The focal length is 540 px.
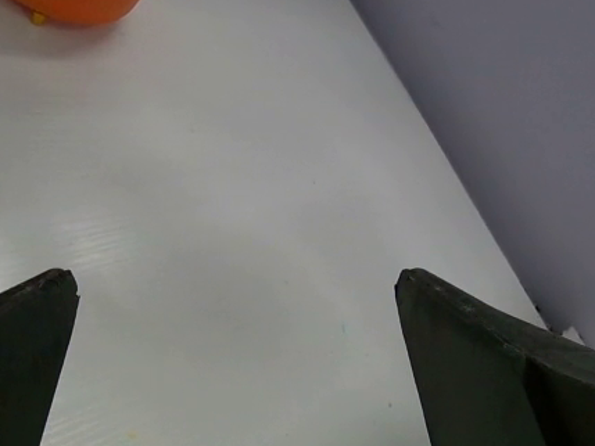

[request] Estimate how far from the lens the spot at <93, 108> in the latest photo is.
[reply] I'd say 39.9 centimeters.
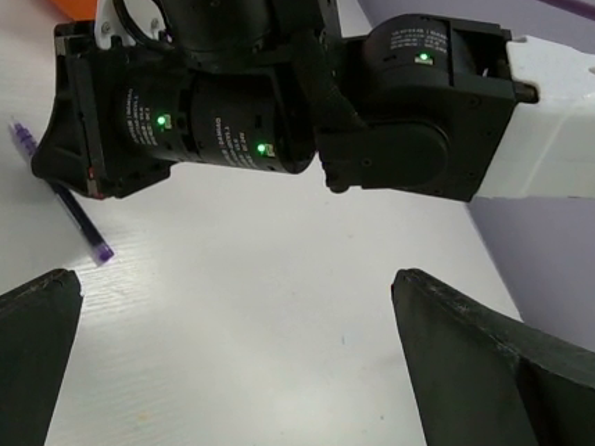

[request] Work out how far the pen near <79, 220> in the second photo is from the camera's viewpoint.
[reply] Roughly 36.5 centimeters from the viewpoint.
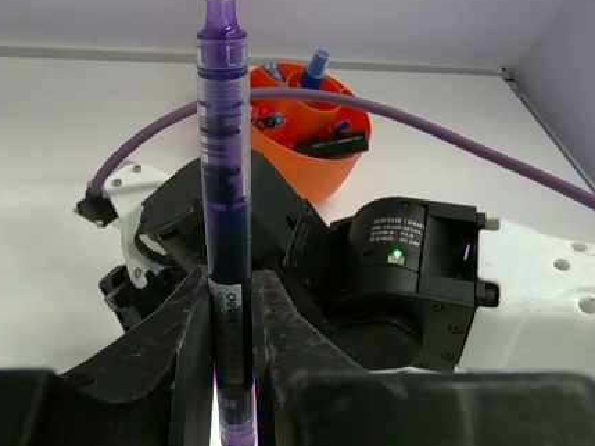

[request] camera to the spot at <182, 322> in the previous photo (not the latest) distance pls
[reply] Roughly 38.9 centimeters.
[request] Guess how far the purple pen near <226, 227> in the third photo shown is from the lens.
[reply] It's about 11.1 centimeters away.
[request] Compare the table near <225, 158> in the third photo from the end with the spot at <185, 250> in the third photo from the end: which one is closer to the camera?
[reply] The spot at <185, 250> in the third photo from the end is the nearer one.
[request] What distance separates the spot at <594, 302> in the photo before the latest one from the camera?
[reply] About 75.0 centimeters.
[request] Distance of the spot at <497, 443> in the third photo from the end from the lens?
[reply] That's 9.4 centimeters.
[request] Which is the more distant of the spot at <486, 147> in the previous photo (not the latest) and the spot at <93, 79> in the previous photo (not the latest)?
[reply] The spot at <93, 79> in the previous photo (not the latest) sits farther back.
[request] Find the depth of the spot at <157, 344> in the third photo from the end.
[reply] Its depth is about 34.4 centimeters.
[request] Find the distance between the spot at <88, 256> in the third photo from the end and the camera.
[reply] 34.0 centimeters or so.
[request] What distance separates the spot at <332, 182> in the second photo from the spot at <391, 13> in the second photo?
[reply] Around 76.1 centimeters.
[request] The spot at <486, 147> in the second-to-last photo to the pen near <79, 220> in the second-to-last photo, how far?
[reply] Somewhere around 26.6 centimeters.
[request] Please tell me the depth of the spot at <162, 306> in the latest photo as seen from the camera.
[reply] Close to 11.0 centimeters.
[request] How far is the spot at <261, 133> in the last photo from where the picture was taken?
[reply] The spot at <261, 133> in the last photo sits about 52.2 centimeters away.
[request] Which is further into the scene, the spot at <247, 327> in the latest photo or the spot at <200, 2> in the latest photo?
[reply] The spot at <200, 2> in the latest photo, by depth.
